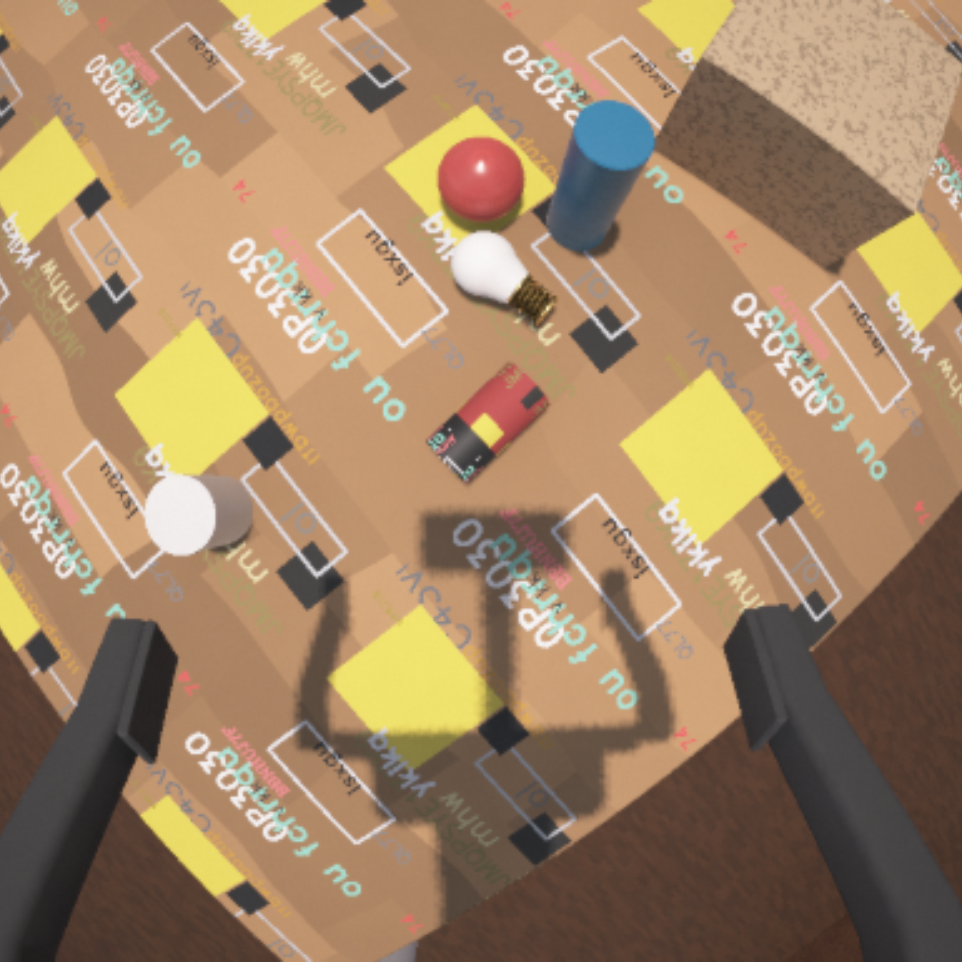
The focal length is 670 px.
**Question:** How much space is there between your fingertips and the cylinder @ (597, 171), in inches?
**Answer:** 6.9 in

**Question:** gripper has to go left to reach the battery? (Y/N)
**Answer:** N

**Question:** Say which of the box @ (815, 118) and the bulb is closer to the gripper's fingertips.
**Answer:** The bulb

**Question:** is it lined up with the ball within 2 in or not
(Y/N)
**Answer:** Y

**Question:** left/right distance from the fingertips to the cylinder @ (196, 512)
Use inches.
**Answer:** 3.9 in left

